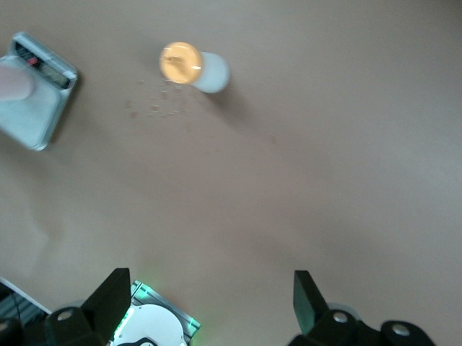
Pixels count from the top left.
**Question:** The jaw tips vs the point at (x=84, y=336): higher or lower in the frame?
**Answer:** Higher

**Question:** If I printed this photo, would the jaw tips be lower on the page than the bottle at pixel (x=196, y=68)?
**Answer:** Yes

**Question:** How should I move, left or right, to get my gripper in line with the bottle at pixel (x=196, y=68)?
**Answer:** Left

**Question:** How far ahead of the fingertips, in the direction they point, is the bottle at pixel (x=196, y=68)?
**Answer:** Roughly 22.7 cm

